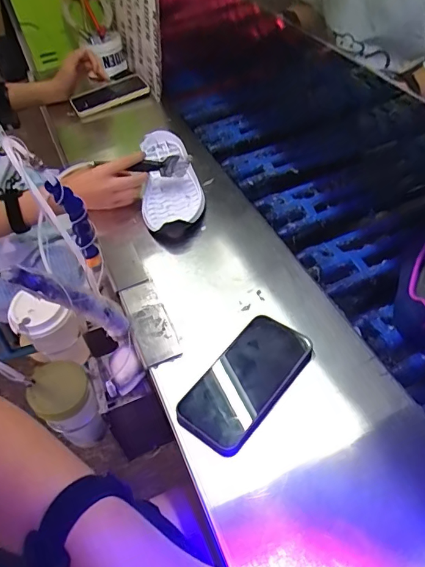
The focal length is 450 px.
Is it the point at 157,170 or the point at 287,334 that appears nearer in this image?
the point at 287,334

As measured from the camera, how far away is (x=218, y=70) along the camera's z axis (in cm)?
125.7

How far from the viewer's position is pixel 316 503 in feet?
1.687

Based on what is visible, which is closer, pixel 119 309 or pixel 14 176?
pixel 119 309

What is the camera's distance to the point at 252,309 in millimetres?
583

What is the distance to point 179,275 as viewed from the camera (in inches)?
24.54

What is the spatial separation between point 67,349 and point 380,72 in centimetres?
89.4

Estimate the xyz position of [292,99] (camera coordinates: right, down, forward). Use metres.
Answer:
(0.193, -0.441, 1.099)

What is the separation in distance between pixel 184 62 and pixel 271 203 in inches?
27.66

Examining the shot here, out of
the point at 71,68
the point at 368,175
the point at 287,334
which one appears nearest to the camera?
the point at 287,334

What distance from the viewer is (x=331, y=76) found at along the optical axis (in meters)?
1.260

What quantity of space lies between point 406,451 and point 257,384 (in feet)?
0.542

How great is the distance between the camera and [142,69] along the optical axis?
1090 millimetres

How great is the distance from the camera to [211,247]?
662 mm

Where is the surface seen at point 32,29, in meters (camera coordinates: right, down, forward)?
(-0.453, -0.635, 1.136)

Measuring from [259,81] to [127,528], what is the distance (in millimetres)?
1086

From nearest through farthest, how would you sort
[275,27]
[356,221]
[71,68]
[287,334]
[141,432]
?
[287,334]
[141,432]
[356,221]
[71,68]
[275,27]

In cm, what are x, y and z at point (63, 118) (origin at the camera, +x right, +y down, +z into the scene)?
(-36.4, -39.9, 109.7)

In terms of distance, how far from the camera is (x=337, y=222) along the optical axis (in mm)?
734

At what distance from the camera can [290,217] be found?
0.750m

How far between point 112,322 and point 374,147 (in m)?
0.622

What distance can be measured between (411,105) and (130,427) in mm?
801

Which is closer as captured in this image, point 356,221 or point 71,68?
point 356,221
